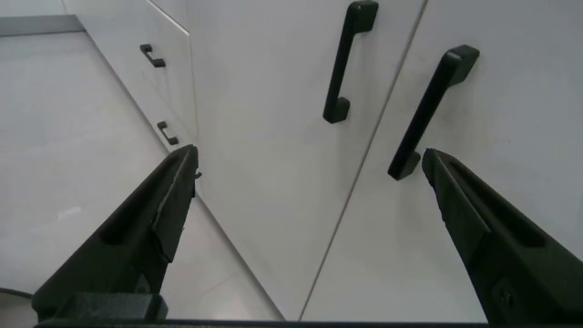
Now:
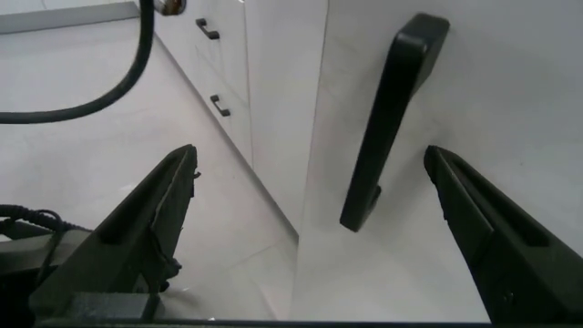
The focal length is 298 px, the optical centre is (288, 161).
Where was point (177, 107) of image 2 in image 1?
[122, 131]
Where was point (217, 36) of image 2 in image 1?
[162, 64]
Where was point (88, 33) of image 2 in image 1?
[20, 47]
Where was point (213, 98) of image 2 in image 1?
[160, 125]
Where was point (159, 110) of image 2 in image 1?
[102, 135]
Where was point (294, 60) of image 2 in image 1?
[240, 98]
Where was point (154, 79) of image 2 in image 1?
[97, 100]
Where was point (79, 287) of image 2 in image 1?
on the gripper
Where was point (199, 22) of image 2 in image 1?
[143, 48]
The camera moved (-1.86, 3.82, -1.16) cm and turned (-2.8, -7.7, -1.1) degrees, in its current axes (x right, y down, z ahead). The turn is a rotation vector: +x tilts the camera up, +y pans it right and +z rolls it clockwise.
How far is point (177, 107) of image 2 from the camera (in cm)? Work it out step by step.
In image 1: (122, 131)
Lens distortion: small
With the camera's turn undone = (122, 131) rotated by (2.8, 7.7, 1.1) degrees = (171, 116)
Disparity in y = 116 − 107 = 9 px, too small to triangulate
Depth by eye ≈ 118.3 cm
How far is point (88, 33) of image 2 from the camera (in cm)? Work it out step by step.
In image 1: (20, 47)
Lens distortion: small
With the camera's turn undone = (20, 47) rotated by (2.8, 7.7, 1.1) degrees = (83, 38)
Disparity in x = 83 − 88 = -5 px, too small to triangulate
Depth by eye ≈ 164.9 cm
